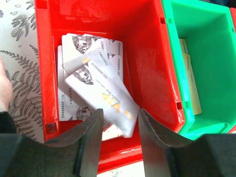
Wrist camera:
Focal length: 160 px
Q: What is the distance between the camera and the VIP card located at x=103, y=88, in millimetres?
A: 172 mm
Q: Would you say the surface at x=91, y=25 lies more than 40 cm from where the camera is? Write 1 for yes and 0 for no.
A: 0
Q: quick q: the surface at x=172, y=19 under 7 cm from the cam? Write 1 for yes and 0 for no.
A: 0
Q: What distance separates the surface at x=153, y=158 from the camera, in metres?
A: 0.076 m
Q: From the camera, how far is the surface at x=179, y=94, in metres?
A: 0.151 m
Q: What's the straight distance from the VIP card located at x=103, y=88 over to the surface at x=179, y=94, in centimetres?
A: 7.8 cm
